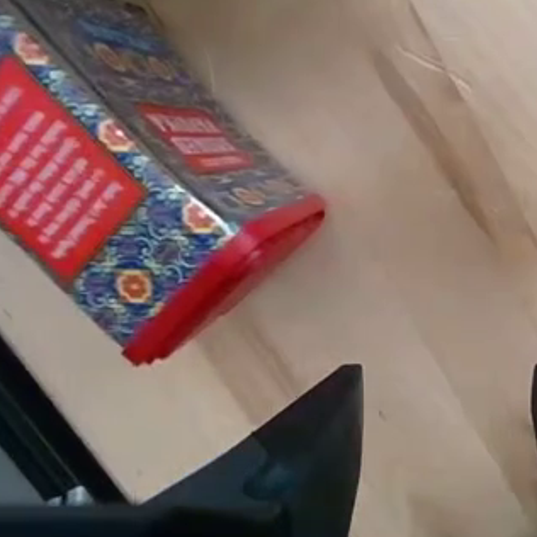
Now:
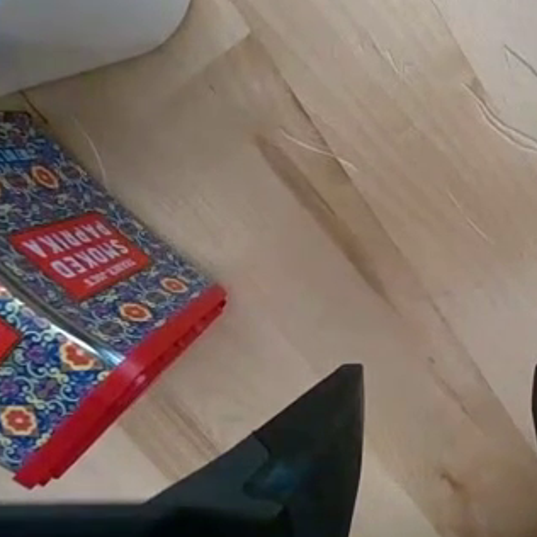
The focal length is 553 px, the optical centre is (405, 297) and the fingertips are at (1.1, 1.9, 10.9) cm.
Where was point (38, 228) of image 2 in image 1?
[158, 107]
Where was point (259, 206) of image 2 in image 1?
[364, 122]
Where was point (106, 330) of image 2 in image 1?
[224, 202]
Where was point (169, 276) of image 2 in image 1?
[272, 178]
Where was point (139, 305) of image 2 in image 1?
[250, 192]
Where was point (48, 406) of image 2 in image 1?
[165, 272]
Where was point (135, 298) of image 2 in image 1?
[245, 186]
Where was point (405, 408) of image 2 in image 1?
[494, 351]
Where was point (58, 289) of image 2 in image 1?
[179, 159]
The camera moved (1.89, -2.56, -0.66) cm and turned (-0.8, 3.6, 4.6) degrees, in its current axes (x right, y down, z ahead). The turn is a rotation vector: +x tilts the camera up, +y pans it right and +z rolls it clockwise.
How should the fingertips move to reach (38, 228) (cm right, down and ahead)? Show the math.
Same point in image 1: (158, 107)
Lens distortion: small
Corrected for the turn = (158, 107) rotated by (0.8, -3.6, -4.6) degrees = (98, 115)
Disparity in y = 115 - 228 = -113 px
Pixels from centre = 115 - 297 = -182 px
Depth = (focal length * move down - pixels from centre * move ahead) / disparity = (553 * (-2.56) - (-182) * (-0.66)) / (-113) = (-1415.68 - 120.12) / (-113) = -1535.8 / (-113) = 13.6 cm
Right of the camera ~ -9.2 cm
Down from the camera ~ -1.7 cm
From the fingertips = (right, down, depth) - fingertips = (-9.2, -1.7, 13.6) - (1.1, 1.9, 10.9) = (-10.3, -3.6, 2.7) cm
Would the fingertips close on that exact spot? no
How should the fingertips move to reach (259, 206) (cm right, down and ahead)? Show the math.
Same point in image 1: (364, 122)
Lens distortion: small
Corrected for the turn = (364, 122) rotated by (0.8, -3.6, -4.6) degrees = (314, 117)
Disparity in y = 117 - 206 = -89 px
Pixels from centre = 117 - 297 = -180 px
Depth = (focal length * move down - pixels from centre * move ahead) / disparity = (553 * (-2.56) - (-180) * (-0.66)) / (-89) = (-1415.68 - 118.8) / (-89) = -1534.48 / (-89) = 17.2 cm
Right of the camera = (x - centre x) * depth / focal length = (259 - 405) * 17.2 / 553 = -4.5 cm
Down from the camera = (y - centre y) * depth / focal length = (206 - 297) * 17.2 / 553 = -2.8 cm
From the fingertips = (right, down, depth) - fingertips = (-4.5, -2.8, 17.2) - (1.1, 1.9, 10.9) = (-5.6, -4.7, 6.3) cm
Would the fingertips close on that exact spot? no
